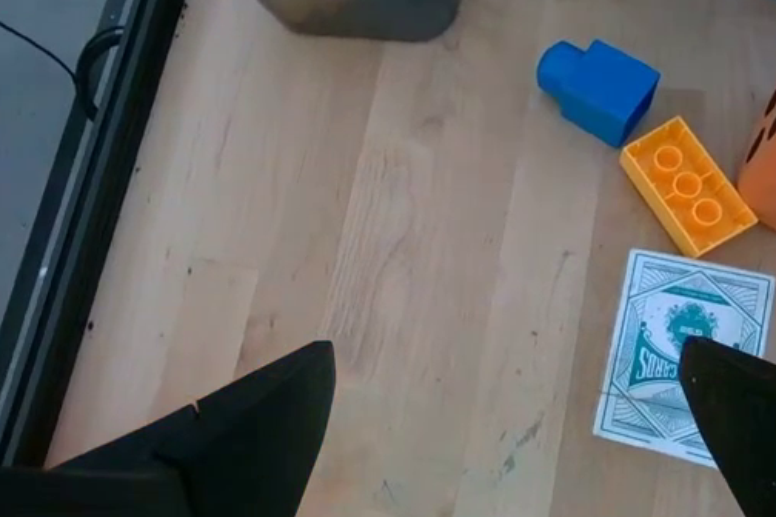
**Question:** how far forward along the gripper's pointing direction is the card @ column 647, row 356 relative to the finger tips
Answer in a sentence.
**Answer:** The remaining forward travel before the fingers are even with the card @ column 647, row 356 is 4 inches.

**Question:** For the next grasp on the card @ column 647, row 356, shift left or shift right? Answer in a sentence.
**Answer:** The side of the gripper that the card @ column 647, row 356 is on is the right.

